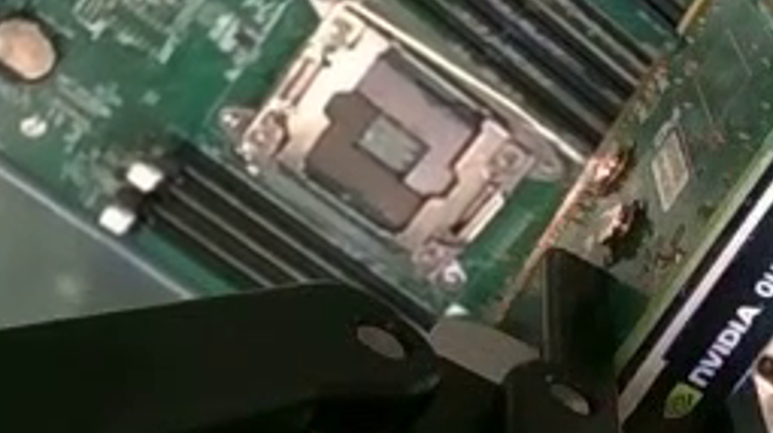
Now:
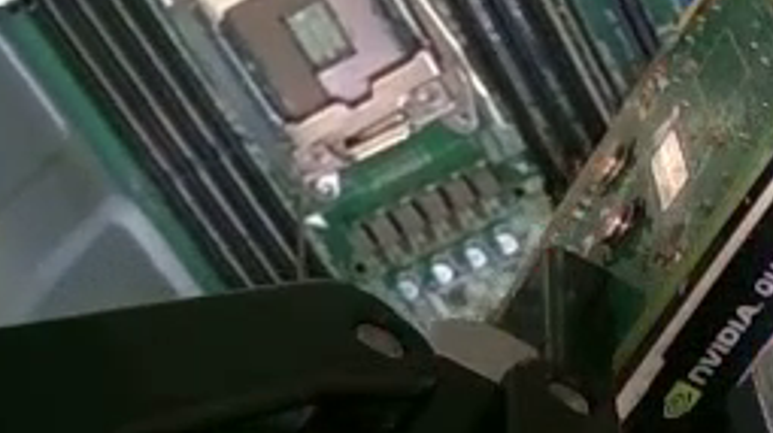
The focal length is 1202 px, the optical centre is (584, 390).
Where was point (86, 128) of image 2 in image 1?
hidden
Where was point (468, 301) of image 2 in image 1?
hidden
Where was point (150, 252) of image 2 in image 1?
hidden
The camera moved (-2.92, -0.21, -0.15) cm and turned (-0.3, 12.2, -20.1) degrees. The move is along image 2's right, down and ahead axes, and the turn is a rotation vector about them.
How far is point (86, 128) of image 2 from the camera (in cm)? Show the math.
In image 1: hidden, so can't triangulate
Depth by eye ≈ 40.8 cm
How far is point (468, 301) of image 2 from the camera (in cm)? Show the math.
In image 1: hidden, so can't triangulate
Depth by eye ≈ 44.3 cm
